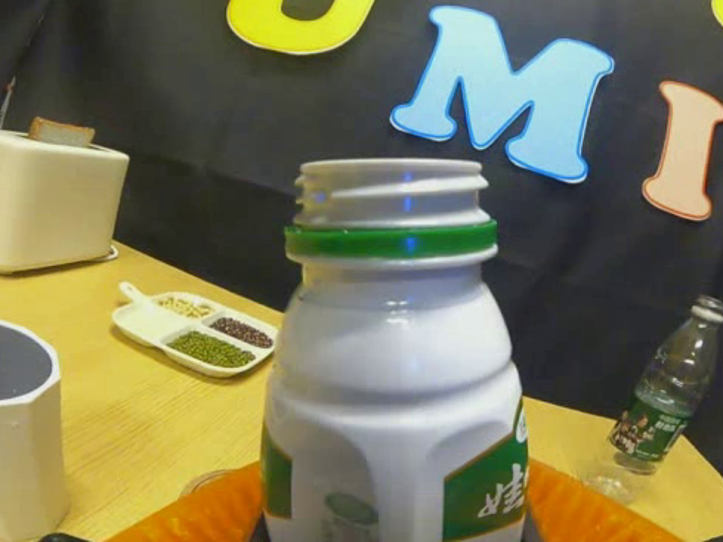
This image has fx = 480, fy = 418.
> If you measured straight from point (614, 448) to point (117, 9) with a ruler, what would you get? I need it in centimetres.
About 112.9 centimetres.
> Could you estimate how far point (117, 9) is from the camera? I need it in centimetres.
Looks like 74.9 centimetres.
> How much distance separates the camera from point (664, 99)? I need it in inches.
25.9 inches or so.
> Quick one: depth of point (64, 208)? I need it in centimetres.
I'd say 49.7 centimetres.
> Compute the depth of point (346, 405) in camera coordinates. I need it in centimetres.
Roughly 8.0 centimetres.
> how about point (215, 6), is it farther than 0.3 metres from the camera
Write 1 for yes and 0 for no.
1
